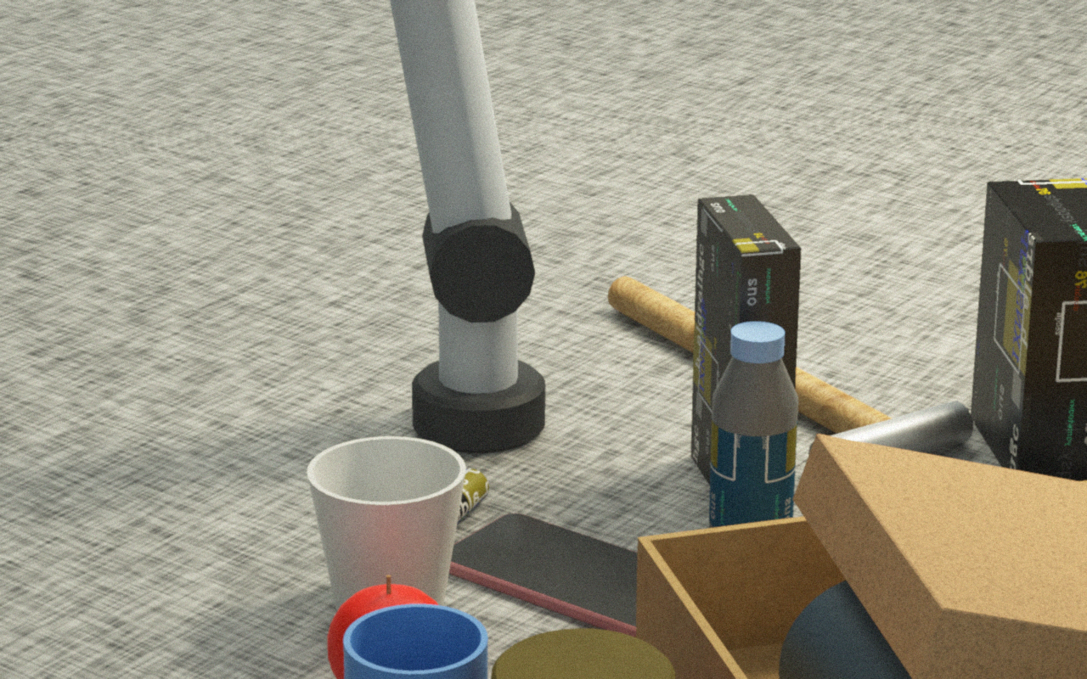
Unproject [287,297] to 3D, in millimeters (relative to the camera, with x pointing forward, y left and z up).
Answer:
(1905, 184, 30)

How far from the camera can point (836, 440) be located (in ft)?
4.407

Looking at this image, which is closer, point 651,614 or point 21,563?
point 651,614

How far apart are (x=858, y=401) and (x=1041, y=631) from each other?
48.3 cm

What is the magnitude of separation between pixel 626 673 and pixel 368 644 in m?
0.133

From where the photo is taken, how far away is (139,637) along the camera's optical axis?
1.442m

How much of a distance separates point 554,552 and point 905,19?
3.956 ft

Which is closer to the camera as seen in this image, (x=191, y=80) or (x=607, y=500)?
(x=607, y=500)

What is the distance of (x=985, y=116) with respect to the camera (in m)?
2.302

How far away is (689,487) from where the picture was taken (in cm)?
161.7

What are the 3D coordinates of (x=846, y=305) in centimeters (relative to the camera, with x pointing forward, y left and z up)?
(189.3, -21.6, 2.4)

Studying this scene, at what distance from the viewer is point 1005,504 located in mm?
1331

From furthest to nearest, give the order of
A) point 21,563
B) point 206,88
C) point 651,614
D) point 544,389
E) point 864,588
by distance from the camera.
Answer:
point 206,88 → point 544,389 → point 21,563 → point 651,614 → point 864,588

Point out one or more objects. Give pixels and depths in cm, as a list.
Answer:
- phone [553, 569]: 149.9 cm
- bottle [753, 431]: 149.6 cm

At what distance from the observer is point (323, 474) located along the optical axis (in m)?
1.467

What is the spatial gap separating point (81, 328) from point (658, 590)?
63.4 cm

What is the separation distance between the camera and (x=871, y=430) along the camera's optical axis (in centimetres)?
163.2

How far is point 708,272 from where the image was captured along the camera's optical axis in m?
1.581
